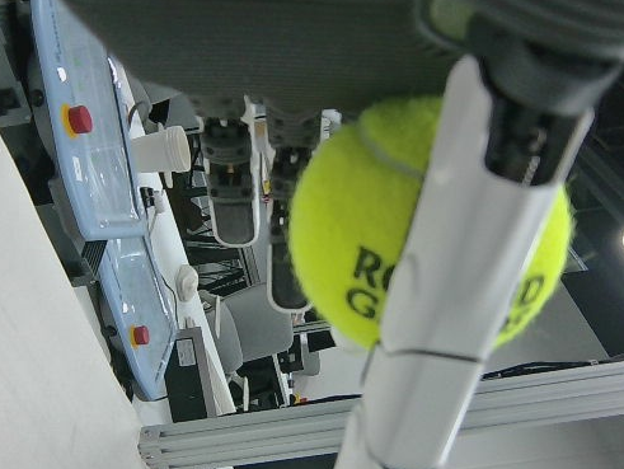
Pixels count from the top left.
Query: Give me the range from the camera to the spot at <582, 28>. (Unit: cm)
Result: 6.2 centimeters from the camera.
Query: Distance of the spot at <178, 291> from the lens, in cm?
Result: Somewhere near 130.3 centimeters.
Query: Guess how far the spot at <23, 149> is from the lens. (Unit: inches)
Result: Approximately 25.6 inches.
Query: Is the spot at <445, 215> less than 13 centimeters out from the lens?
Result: yes
